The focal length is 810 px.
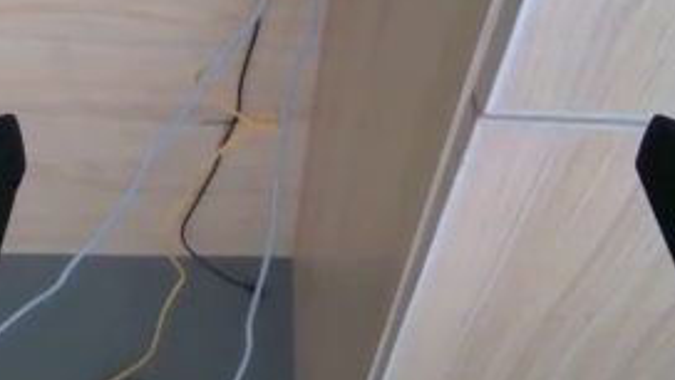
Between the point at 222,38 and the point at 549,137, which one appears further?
the point at 222,38

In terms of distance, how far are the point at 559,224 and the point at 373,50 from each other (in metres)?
0.237

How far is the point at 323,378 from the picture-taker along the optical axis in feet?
2.813

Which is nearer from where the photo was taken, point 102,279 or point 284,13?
point 284,13

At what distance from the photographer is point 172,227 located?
48.33 inches

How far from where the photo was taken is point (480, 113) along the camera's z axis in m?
0.379

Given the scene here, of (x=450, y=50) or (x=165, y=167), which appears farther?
(x=165, y=167)

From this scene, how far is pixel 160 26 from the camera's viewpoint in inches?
37.45

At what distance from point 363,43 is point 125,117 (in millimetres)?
487

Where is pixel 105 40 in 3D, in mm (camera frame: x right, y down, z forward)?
(-274, -175, 963)

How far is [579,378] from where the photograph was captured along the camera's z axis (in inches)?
23.31

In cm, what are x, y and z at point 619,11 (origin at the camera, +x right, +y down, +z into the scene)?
(11.2, -7.1, 33.8)

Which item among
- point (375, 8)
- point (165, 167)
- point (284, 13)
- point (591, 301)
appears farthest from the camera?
point (165, 167)

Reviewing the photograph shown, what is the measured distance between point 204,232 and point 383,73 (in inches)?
28.07

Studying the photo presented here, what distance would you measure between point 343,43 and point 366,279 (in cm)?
25.5

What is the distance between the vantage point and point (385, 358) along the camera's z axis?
563 millimetres

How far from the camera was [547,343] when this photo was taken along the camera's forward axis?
550mm

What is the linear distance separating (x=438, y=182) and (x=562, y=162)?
61 millimetres

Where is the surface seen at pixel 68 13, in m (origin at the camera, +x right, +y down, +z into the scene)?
(-0.308, -0.201, 0.929)

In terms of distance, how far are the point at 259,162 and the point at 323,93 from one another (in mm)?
236

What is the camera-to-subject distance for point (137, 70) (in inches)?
39.32

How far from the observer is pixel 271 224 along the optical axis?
1.233m

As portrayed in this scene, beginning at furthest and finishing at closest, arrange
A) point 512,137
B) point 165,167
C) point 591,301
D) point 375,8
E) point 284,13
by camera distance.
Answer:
point 165,167
point 284,13
point 375,8
point 591,301
point 512,137
